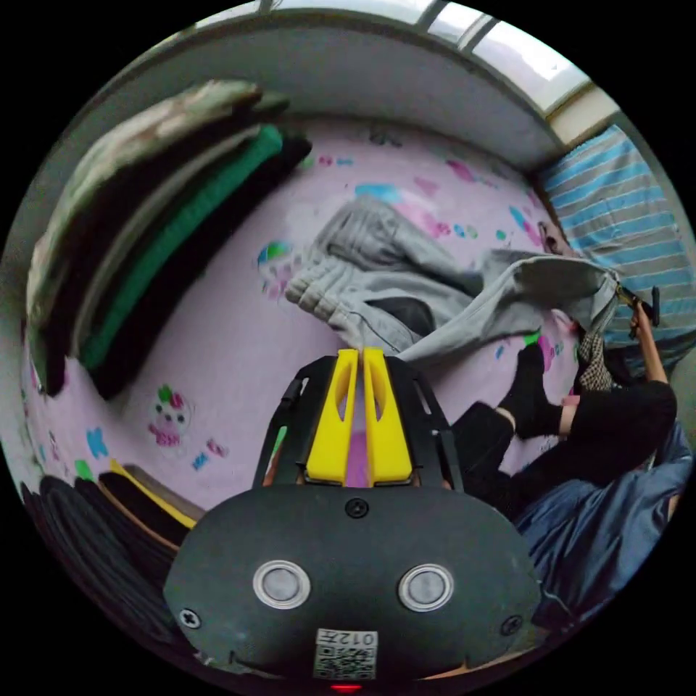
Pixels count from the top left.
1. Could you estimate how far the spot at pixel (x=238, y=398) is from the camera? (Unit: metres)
approx. 0.346 metres
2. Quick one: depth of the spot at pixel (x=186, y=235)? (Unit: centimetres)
approx. 24.3 centimetres
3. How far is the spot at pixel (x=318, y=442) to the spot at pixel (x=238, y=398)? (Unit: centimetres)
approx. 34.2 centimetres
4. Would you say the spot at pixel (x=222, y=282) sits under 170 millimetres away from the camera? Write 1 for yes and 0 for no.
0
